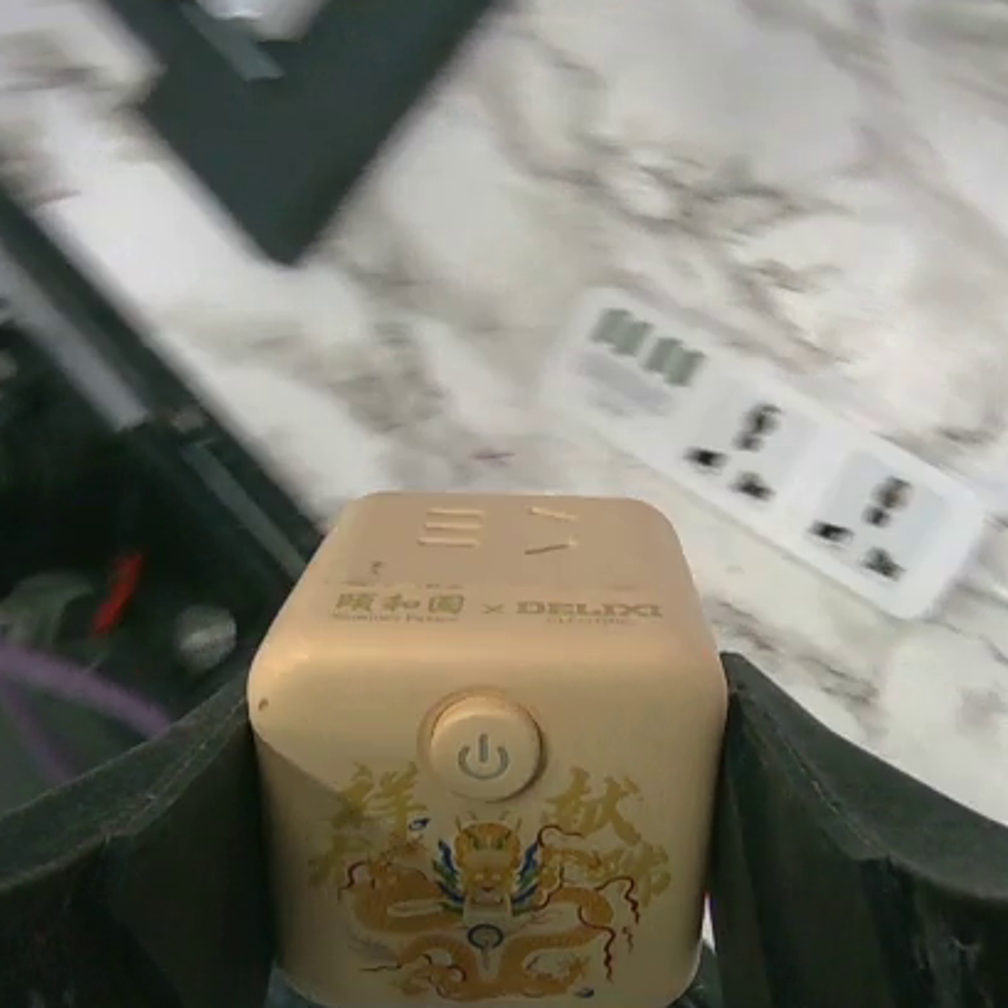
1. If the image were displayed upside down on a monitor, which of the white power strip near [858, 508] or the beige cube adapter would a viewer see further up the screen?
the beige cube adapter
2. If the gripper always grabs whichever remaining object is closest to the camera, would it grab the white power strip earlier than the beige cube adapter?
no
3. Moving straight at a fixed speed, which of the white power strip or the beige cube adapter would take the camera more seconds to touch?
the white power strip
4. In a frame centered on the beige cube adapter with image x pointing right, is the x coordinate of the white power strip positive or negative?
positive
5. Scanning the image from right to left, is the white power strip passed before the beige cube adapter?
yes
